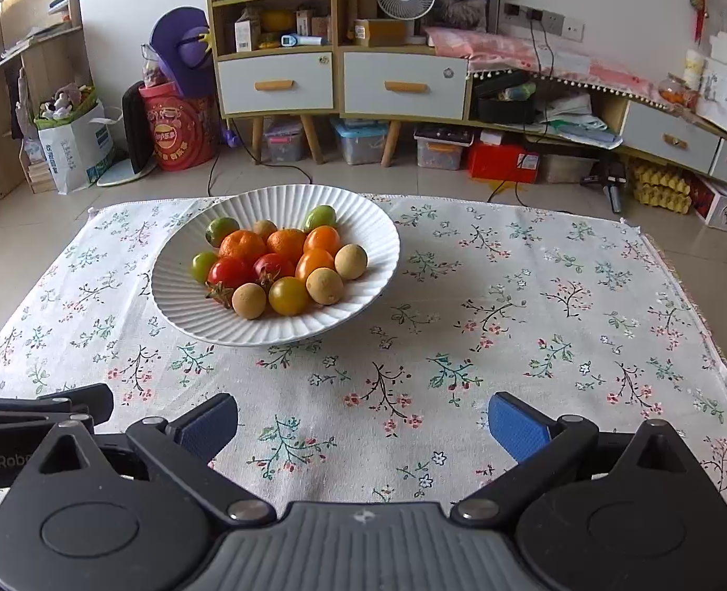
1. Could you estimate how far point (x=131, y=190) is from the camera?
Approximately 119.8 centimeters.
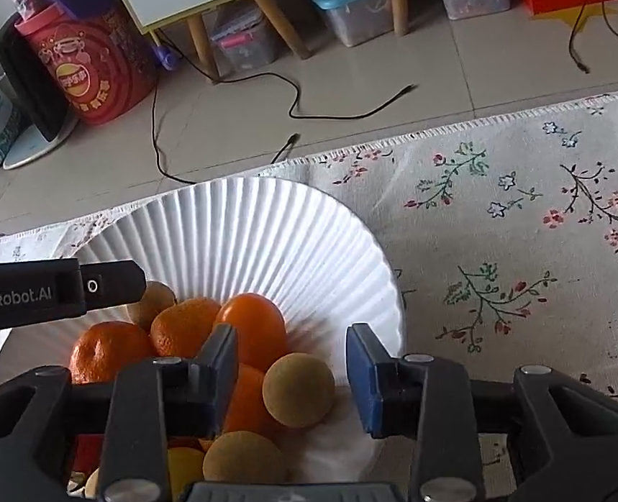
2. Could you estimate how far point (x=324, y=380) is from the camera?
Approximately 16.9 centimeters.
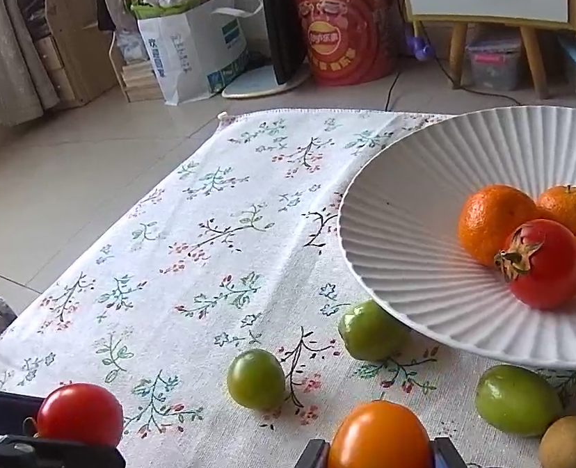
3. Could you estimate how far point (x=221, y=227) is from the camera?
Approximately 36.0 centimeters.
